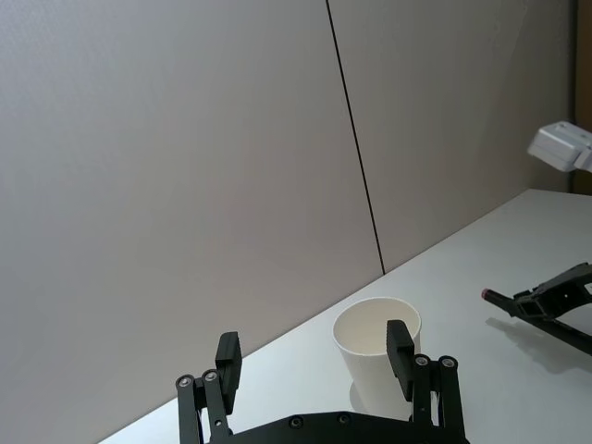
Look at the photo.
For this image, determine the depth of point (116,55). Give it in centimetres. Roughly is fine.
38 cm
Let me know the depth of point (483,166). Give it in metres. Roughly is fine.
0.70 m
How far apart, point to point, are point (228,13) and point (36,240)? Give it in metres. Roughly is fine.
0.33 m
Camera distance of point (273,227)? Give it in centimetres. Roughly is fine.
51 cm
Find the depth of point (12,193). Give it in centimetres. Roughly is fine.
36 cm
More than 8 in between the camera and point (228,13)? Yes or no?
Yes
